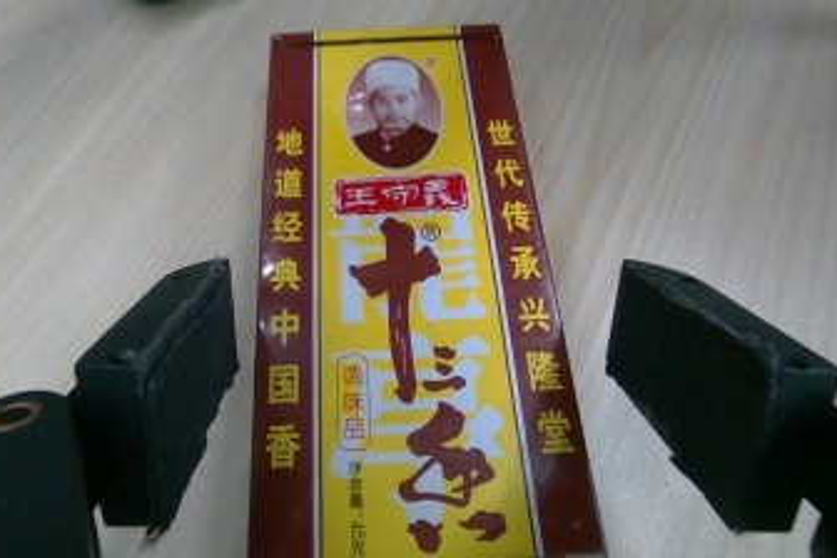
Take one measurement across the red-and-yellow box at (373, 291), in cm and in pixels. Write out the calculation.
Physical span ≈ 5.7 cm
Opposite edges: (260, 291), (554, 291)
Span in the image = 554 - 260 = 294 px
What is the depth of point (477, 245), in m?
0.110
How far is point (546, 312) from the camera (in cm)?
10.3
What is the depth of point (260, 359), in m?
0.100
